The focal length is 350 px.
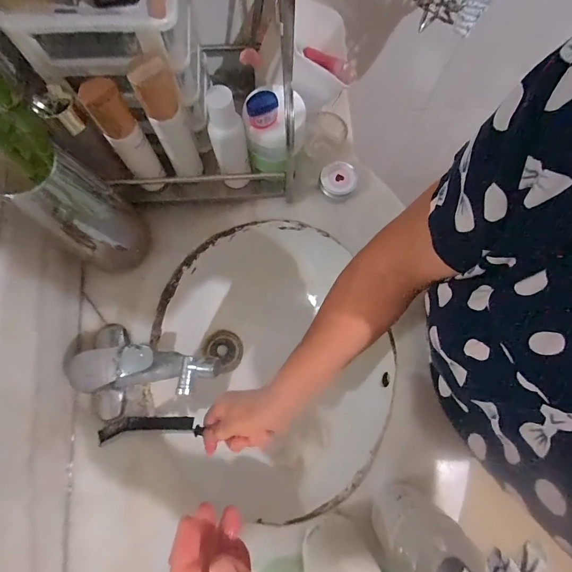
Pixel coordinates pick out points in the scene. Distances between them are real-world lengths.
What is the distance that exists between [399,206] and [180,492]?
1.692 feet

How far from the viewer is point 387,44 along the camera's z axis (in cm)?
52.2

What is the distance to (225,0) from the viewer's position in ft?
1.546

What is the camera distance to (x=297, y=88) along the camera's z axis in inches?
17.44

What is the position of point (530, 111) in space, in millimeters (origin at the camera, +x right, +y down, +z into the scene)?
(135, -96, 193)

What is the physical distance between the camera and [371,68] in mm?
575

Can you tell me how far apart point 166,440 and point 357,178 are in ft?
1.568

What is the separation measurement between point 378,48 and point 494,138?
41.4 centimetres

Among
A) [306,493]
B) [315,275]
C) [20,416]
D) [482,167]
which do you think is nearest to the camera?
[482,167]

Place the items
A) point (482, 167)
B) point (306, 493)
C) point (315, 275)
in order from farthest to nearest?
point (315, 275) > point (306, 493) > point (482, 167)

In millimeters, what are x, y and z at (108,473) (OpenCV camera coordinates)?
(-225, 237, 443)

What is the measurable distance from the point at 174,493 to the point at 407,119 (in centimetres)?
73.2

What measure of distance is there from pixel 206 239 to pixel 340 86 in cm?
27.8

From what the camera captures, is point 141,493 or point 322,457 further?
point 322,457

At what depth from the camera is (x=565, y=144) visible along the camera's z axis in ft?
0.592

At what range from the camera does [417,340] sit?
1.539ft

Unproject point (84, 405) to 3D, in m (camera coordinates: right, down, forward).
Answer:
(-0.270, 0.160, 0.468)

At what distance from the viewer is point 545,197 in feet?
0.634

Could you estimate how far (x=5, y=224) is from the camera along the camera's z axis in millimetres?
366

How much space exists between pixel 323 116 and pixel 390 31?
0.147 m

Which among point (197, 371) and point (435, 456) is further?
point (435, 456)

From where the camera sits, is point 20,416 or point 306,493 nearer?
point 20,416

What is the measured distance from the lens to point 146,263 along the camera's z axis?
510 millimetres
